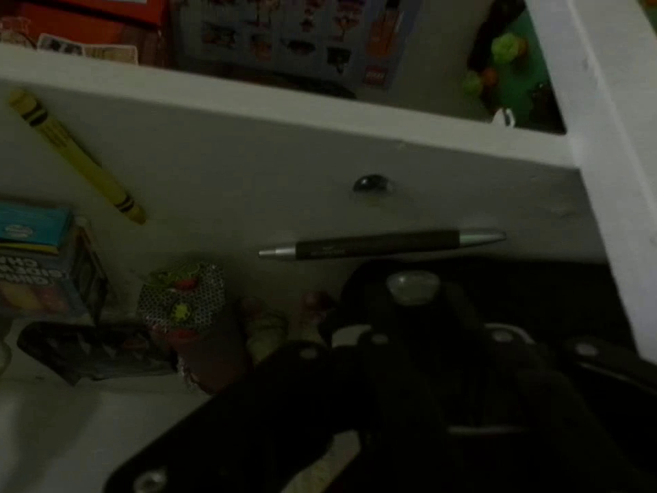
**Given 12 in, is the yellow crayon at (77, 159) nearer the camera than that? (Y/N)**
Y

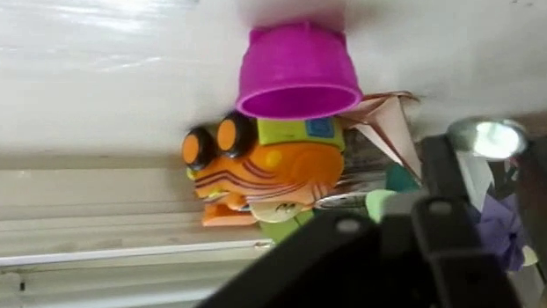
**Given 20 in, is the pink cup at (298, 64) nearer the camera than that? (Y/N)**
Y

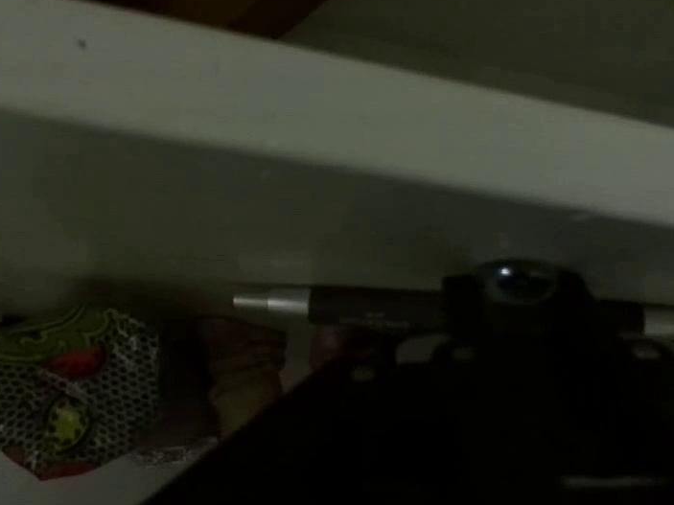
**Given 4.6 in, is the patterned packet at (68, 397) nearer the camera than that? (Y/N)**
N

